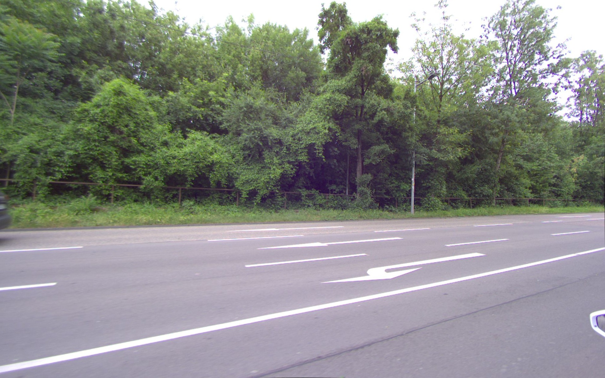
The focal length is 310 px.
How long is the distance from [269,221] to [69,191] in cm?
798

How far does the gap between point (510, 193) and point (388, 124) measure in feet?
49.8

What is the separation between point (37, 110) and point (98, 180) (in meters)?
3.83

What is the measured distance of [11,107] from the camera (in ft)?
37.7

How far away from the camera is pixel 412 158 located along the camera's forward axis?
18398 mm

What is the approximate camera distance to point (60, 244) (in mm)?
7350

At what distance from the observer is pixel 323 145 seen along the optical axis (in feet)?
58.5

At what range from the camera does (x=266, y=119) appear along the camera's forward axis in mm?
14686

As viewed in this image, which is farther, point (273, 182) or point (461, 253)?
point (273, 182)

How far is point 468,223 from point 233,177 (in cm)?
1092

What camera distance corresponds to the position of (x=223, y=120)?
17834 mm

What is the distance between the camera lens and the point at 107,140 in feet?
40.1

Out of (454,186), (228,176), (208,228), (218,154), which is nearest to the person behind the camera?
(208,228)

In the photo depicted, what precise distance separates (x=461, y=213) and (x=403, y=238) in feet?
39.4

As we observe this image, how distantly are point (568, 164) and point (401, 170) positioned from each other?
82.9ft

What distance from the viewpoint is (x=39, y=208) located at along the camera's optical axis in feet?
24.6

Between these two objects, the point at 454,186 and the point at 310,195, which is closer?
the point at 310,195

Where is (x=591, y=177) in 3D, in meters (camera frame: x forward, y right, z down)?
(31.13, 28.76, -1.31)

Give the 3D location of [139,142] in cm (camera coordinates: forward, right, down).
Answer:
(1321, -705, -199)

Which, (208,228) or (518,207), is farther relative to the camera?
(518,207)

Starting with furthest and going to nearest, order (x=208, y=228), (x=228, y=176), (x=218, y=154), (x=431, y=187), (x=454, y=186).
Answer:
(x=454, y=186), (x=431, y=187), (x=228, y=176), (x=218, y=154), (x=208, y=228)

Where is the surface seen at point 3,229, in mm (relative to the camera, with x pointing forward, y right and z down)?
(7309, -7088, 863)

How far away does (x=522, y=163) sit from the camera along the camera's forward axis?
28577mm
